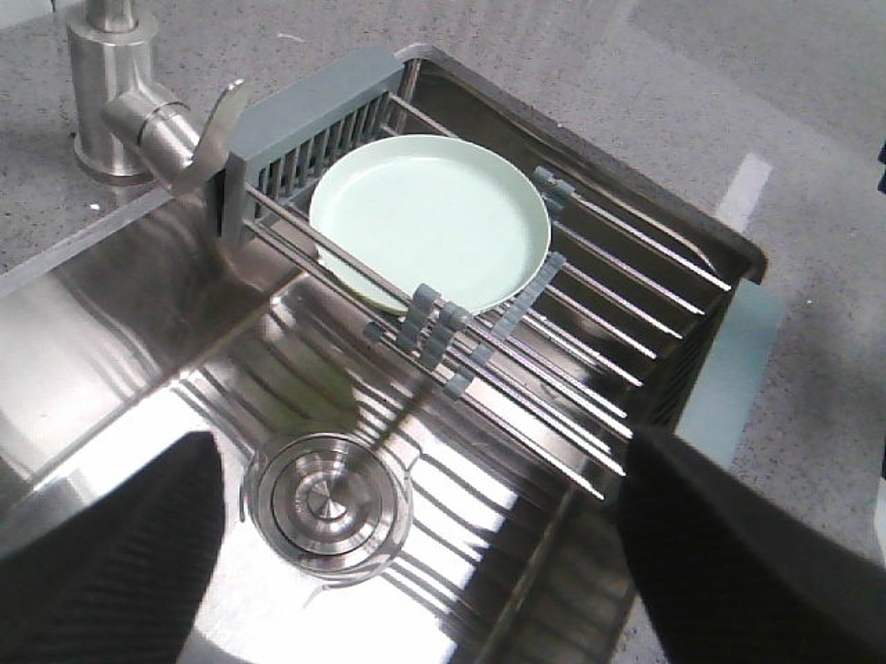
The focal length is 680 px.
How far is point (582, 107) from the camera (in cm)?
61.9
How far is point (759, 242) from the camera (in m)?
0.549
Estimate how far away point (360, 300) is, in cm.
47.8
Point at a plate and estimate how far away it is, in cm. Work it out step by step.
Location: (438, 213)
Endpoints: (350, 153), (530, 277)
Size in pixels = √((530 − 350)² + (277 − 153)²) = 219 px
True size ≈ 17.7 cm
Depth = focal length × true size / size in pixels = 680 × 17.7 / 219 = 55.0 cm
